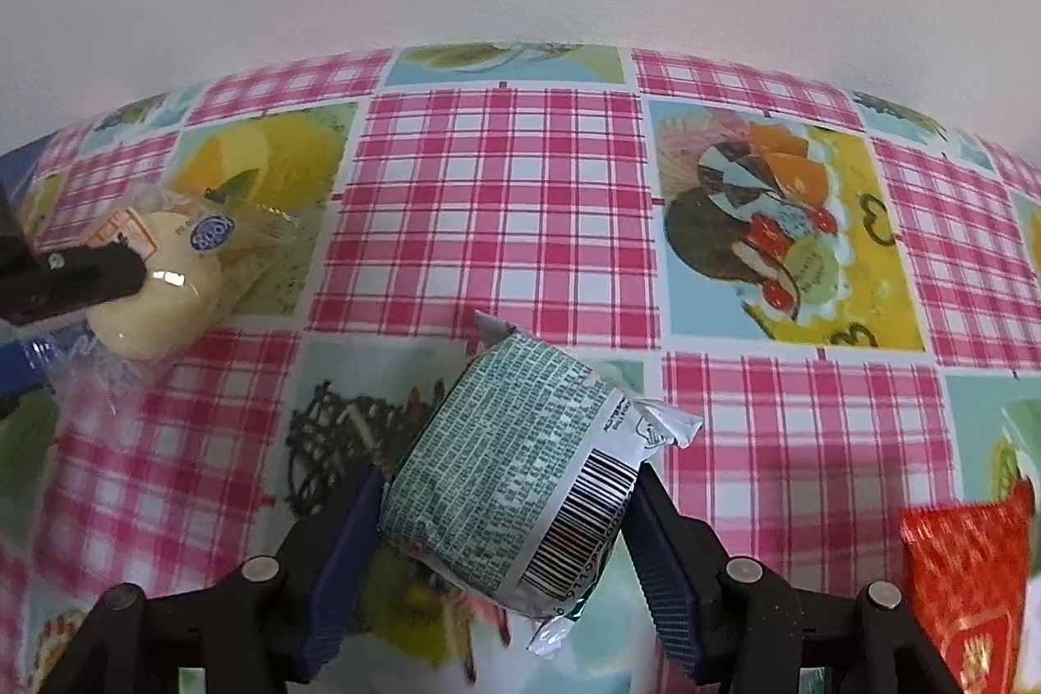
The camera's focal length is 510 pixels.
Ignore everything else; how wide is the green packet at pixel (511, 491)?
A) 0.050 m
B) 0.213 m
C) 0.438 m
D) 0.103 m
A
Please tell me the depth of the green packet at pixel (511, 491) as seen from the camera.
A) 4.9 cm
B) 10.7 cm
B
